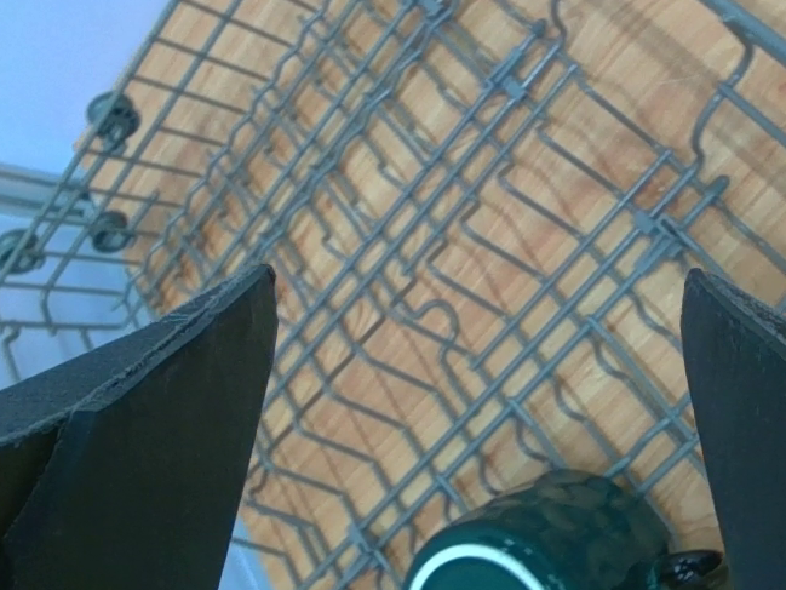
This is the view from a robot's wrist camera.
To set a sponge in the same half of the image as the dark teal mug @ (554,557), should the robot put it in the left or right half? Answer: right
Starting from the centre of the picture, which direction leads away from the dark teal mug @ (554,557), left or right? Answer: left
